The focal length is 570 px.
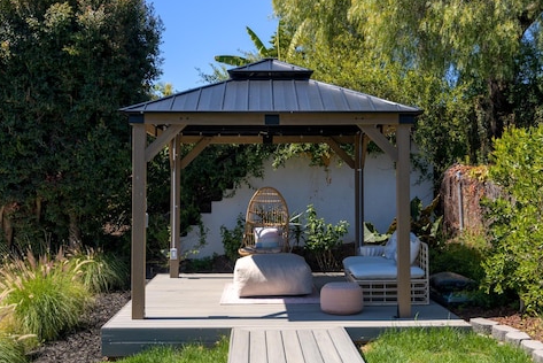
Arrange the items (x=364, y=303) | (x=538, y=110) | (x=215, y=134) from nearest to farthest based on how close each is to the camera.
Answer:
(x=364, y=303), (x=215, y=134), (x=538, y=110)

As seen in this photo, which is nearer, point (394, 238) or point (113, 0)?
point (394, 238)

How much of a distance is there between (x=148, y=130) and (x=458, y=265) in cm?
455

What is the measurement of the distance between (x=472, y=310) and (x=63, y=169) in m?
6.31

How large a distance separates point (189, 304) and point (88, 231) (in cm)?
375

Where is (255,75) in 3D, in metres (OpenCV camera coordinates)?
(-0.19, -1.23, 6.63)

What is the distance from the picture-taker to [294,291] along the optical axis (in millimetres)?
6764

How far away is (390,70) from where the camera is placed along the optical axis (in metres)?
10.8

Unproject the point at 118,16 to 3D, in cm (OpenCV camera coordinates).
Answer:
(-242, -260, 910)

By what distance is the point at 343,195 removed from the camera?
10.6m

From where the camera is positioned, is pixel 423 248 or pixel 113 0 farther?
pixel 113 0

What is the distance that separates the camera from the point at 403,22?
9.93 meters

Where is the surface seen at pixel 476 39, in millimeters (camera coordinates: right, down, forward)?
(3354, -2312, 9318)

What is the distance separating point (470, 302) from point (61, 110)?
6.60 m

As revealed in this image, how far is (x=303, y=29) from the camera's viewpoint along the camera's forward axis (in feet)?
43.5

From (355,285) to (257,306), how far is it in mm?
1150

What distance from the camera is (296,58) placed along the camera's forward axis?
42.7 feet

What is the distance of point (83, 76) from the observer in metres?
9.06

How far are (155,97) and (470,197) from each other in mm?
5906

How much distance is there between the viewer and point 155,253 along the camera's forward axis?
10.0m

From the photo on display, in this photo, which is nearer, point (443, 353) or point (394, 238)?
point (443, 353)

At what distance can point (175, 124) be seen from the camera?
5.72 meters

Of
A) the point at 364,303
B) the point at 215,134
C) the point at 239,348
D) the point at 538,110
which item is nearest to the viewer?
the point at 239,348
